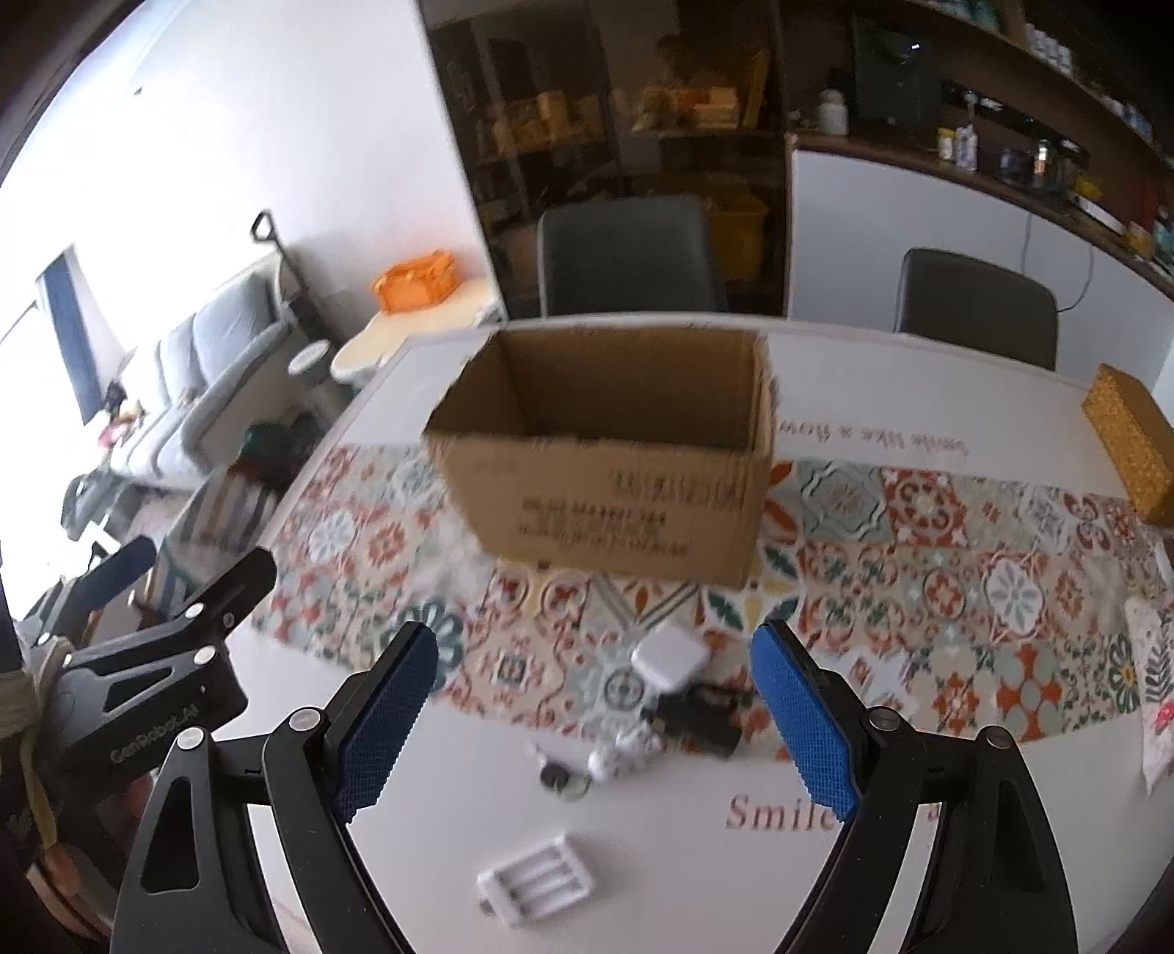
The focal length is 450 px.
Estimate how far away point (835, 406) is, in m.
0.467
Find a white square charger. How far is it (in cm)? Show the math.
Pixel: (668, 654)
Endpoints: (643, 680), (695, 633)
Size in the image = √((695 − 643)² + (680 − 633)²) = 70 px
True size ≈ 4.9 cm
Distance = focal length × true size / size in the image = 450 × 4.9 / 70 = 31.5 cm
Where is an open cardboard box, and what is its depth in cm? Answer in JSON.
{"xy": [617, 470], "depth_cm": 26.9}
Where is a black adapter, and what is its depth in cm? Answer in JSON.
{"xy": [696, 716], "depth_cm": 27.1}
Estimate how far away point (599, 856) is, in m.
0.239
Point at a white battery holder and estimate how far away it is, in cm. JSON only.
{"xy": [536, 883], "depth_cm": 22.8}
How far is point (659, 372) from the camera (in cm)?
37.3
